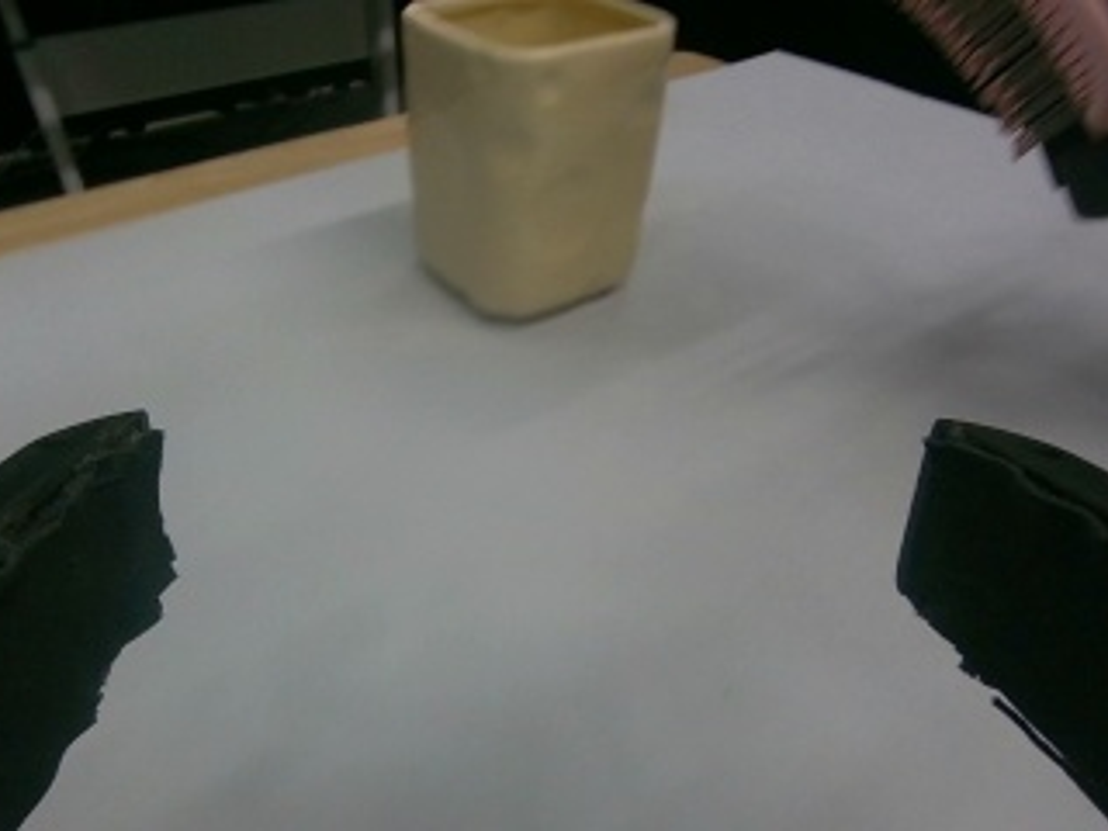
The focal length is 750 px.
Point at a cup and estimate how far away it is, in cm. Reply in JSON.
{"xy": [534, 74], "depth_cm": 24.8}
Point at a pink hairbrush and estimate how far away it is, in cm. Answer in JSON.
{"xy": [1033, 50], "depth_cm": 20.9}
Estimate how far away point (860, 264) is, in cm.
35.9
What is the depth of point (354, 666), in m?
0.205
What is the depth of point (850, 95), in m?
0.522
